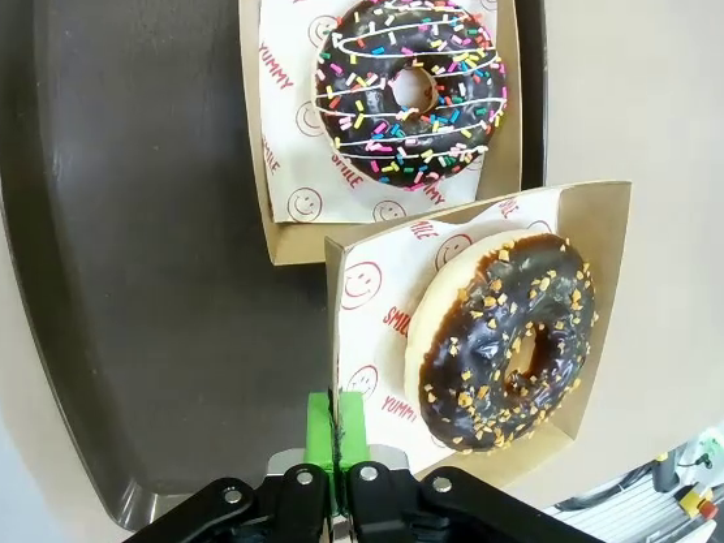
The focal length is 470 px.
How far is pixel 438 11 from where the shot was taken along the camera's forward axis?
0.189 meters

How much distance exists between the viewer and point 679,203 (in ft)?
1.035

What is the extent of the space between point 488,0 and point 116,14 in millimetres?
189

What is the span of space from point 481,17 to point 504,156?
0.075m

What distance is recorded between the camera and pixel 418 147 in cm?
20.6

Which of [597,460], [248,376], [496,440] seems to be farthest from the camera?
[597,460]

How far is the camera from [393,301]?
153mm

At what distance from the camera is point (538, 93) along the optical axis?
22.9 cm

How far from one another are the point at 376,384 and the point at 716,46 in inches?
15.21

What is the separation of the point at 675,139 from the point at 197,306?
35.5 cm

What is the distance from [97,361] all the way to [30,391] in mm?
60

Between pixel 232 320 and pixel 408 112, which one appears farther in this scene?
pixel 232 320

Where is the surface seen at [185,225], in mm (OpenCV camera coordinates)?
(-93, -24, 235)

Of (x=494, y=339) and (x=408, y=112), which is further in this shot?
(x=408, y=112)

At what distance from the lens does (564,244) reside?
15.9cm

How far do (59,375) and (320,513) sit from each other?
0.701 ft

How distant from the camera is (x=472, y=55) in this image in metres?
0.198

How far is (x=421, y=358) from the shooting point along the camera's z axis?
5.80 inches

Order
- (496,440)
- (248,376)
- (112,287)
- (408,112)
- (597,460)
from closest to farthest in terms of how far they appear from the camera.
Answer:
(496,440) < (408,112) < (112,287) < (248,376) < (597,460)

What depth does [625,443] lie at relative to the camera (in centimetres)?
39.9

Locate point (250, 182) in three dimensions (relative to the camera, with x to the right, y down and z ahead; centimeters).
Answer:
(-5.7, -4.6, 23.6)

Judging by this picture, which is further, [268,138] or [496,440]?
[268,138]

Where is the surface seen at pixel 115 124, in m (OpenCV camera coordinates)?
(-0.125, -0.075, 0.208)
